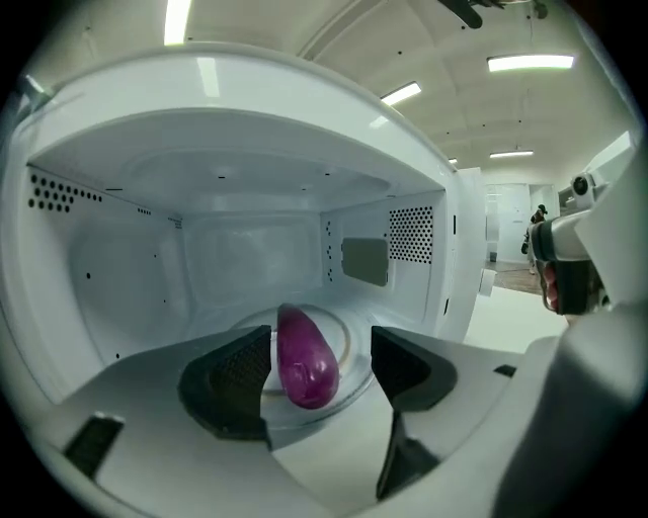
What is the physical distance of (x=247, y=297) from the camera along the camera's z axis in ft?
0.942

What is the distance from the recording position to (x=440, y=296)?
0.153 metres

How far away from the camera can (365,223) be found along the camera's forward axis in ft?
0.816

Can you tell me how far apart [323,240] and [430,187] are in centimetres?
25.8

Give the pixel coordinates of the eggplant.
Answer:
(306,359)

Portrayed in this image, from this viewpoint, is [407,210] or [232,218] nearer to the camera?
[407,210]

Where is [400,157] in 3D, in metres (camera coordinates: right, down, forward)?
(0.051, -0.066, 0.086)

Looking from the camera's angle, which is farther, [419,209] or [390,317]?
[390,317]

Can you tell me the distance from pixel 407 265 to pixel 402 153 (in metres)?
0.144

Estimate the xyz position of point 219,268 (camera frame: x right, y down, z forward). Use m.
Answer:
(-0.200, 0.024, 0.256)

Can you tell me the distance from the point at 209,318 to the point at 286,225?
0.235m

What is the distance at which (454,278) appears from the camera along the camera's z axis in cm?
16.5

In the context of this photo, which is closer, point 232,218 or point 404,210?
point 404,210

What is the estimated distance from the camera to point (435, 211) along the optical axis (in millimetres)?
146

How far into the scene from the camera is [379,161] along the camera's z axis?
9.0 centimetres

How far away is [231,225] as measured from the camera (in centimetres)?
26.0

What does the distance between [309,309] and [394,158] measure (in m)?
0.255

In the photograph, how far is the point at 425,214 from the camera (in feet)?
0.518
